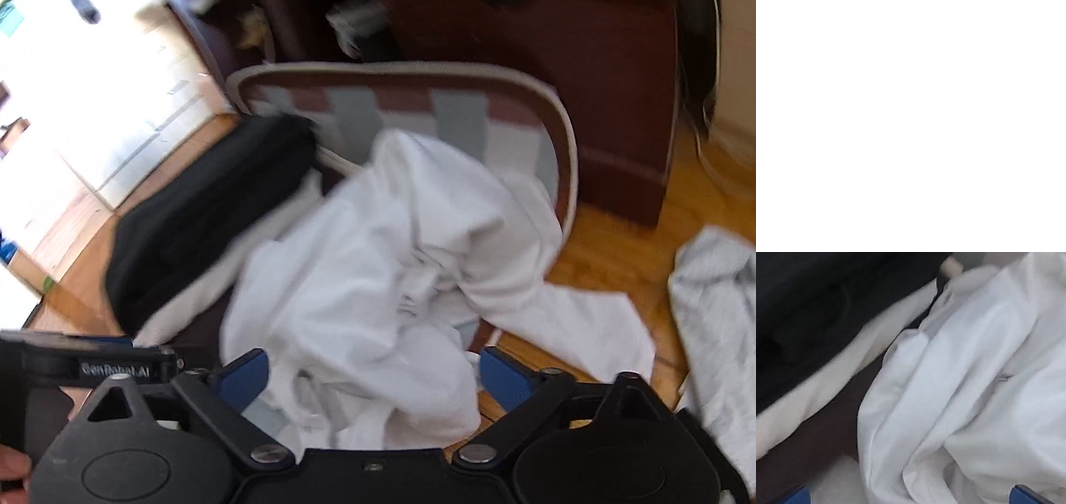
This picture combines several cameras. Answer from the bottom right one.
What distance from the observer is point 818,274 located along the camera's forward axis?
23.3 centimetres

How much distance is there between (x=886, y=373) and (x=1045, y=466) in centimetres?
15.5

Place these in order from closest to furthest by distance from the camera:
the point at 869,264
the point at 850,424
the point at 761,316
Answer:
the point at 761,316
the point at 869,264
the point at 850,424

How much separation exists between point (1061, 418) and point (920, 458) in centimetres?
12.4

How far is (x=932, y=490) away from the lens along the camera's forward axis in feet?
0.887

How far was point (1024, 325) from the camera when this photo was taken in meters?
0.288

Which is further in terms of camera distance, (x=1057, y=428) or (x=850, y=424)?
(x=850, y=424)

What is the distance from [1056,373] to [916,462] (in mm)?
143

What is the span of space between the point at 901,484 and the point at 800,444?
0.102 m

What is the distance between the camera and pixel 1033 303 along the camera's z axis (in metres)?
0.297

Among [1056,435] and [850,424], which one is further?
[850,424]

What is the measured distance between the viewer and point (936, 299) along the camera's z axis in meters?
0.345

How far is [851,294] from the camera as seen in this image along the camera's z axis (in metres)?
0.252

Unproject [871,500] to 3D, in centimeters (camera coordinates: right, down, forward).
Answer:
(-3.6, 11.2, 27.4)

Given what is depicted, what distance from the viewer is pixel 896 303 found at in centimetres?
30.0

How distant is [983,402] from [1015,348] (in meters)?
0.061

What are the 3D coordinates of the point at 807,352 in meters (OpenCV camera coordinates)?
(-0.082, -0.022, 0.242)

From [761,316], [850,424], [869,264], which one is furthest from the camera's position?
[850,424]

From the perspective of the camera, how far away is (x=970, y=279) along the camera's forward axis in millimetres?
350

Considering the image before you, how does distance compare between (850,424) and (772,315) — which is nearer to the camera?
(772,315)

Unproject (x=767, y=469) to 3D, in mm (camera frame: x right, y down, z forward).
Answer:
(-136, 83, 264)

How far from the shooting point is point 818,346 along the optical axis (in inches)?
9.69

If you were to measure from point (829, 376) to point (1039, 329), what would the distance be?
0.201 meters
